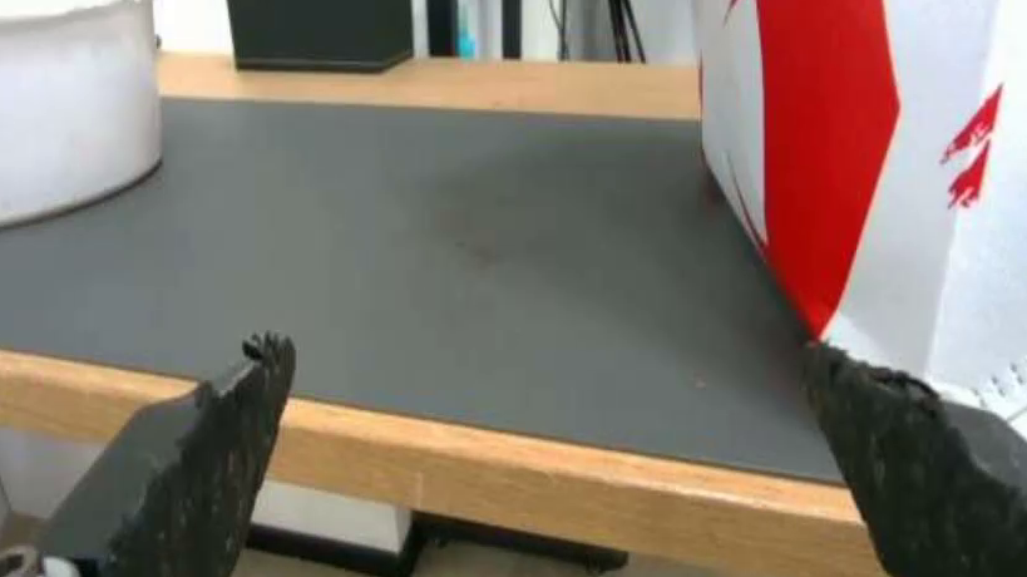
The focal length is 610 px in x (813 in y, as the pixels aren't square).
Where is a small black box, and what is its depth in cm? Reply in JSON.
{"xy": [301, 13], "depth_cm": 73.9}
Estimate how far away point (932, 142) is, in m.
0.173
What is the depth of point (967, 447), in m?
0.087
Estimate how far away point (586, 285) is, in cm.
31.4
